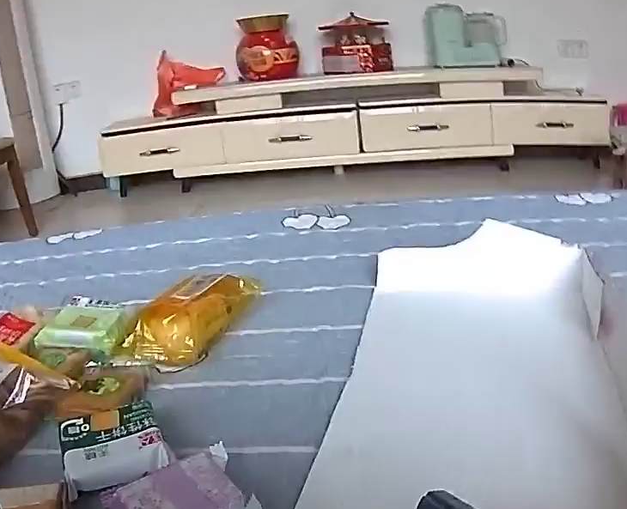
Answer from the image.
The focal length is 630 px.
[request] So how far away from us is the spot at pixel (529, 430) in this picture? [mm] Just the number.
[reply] 298
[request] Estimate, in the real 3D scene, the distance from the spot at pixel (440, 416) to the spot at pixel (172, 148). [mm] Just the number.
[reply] 2468
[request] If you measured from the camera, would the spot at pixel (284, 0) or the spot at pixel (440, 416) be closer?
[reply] spot at pixel (440, 416)
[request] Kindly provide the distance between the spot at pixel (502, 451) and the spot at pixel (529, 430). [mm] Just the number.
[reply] 22
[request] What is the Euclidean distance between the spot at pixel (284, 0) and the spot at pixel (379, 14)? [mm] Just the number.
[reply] 400
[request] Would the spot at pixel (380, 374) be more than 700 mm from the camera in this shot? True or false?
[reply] false
